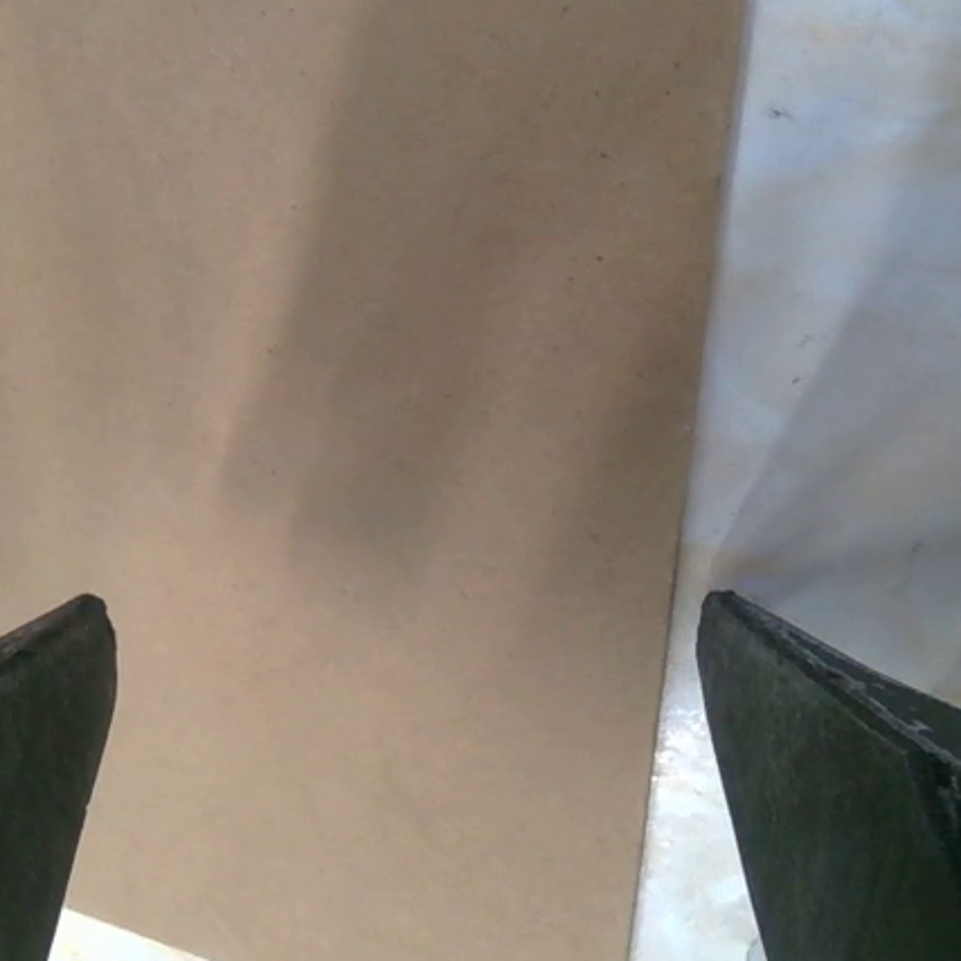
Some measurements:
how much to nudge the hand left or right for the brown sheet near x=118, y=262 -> 4.6 centimeters to the left
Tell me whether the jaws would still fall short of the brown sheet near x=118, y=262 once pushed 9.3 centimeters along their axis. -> no
